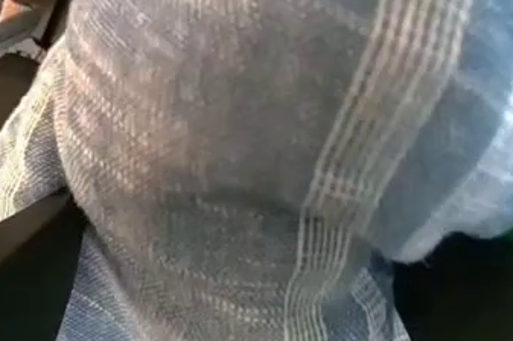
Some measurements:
With respect to the gripper tips, the lateral displacement of the shirt near <232, 232> is 0.3 centimeters left.
